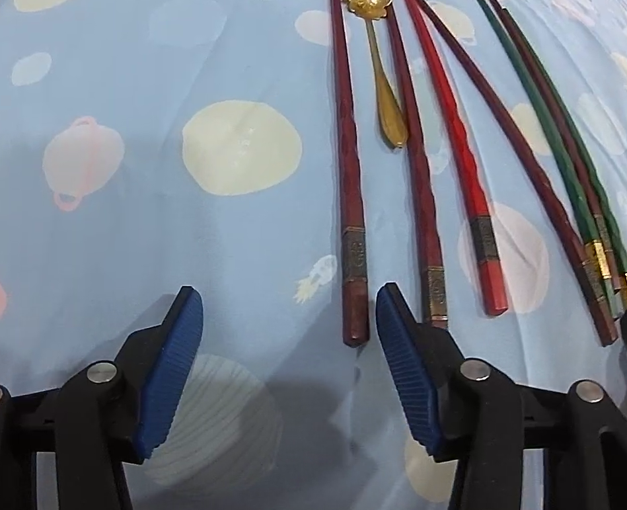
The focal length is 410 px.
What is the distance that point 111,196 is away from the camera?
0.133 m

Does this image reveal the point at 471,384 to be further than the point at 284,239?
No

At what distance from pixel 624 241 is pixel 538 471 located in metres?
0.126

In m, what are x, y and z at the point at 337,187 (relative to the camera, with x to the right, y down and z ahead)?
(0.009, -0.025, 0.152)

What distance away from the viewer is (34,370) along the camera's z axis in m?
0.106

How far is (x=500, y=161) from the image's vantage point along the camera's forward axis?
0.172 m

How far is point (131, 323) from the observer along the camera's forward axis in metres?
0.119

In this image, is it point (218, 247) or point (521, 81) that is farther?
point (521, 81)

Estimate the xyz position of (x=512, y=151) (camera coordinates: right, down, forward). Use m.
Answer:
(0.098, -0.046, 0.177)

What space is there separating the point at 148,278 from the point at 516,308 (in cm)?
13.5

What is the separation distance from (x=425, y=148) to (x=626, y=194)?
136 millimetres

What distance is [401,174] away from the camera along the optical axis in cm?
15.9

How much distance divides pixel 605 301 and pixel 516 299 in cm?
5.1

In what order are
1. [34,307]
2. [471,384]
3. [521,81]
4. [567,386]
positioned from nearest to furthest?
[471,384], [34,307], [567,386], [521,81]

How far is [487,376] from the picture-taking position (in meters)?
0.080

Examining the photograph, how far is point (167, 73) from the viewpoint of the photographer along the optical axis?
0.521 feet

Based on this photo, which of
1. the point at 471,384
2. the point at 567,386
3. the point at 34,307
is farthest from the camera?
the point at 567,386

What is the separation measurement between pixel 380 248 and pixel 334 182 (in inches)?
1.22

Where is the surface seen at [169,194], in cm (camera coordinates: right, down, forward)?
(-5.2, -2.1, 13.8)

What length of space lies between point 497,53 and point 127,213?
0.224m

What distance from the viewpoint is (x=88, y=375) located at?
0.075 metres

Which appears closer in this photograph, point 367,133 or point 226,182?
point 226,182

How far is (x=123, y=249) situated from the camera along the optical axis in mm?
127
